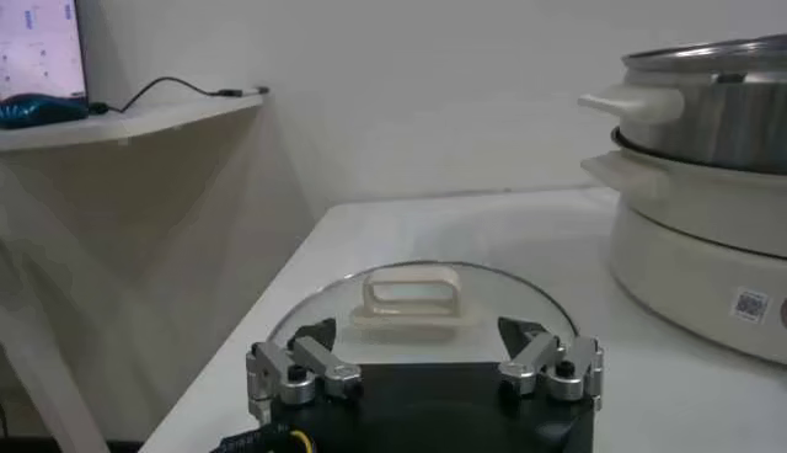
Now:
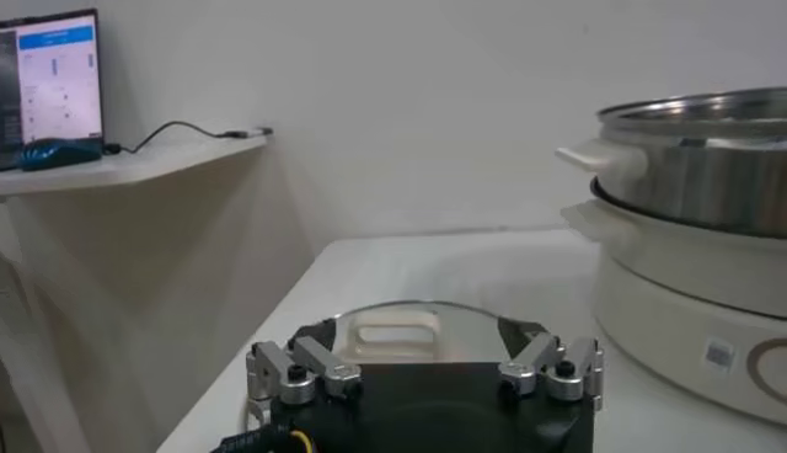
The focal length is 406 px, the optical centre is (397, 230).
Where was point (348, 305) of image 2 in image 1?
[357, 267]
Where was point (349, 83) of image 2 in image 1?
[349, 36]
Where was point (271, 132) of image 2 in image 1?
[267, 91]
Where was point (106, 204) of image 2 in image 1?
[95, 170]
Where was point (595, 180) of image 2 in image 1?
[617, 130]
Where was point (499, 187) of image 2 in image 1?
[505, 147]
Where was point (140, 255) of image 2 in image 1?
[134, 222]
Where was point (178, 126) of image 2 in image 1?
[169, 82]
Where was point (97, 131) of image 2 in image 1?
[80, 90]
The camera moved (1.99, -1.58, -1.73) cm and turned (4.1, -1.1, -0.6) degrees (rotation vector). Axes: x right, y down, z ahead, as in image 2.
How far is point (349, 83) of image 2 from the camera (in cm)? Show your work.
In image 1: (349, 36)
Lens distortion: small
Corrected for the turn = (349, 36) rotated by (-4.1, 1.1, 0.6) degrees = (360, 70)
Disparity in y = 70 - 83 = -13 px
Pixels from centre = 70 - 230 = -160 px
Depth = (focal length × move down - pixels from centre × move ahead) / disparity = (406 × (-1.58) - (-160) × (-1.73)) / (-13) = (-641.48 - 276.8) / (-13) = -918.28 / (-13) = 70.6 cm
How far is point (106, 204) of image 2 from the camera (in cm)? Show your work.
In image 1: (95, 170)
Lens distortion: small
Corrected for the turn = (95, 170) rotated by (-4.1, 1.1, 0.6) degrees = (110, 197)
Disparity in y = 197 - 204 = -7 px, too small to triangulate
Depth ≈ 84.4 cm
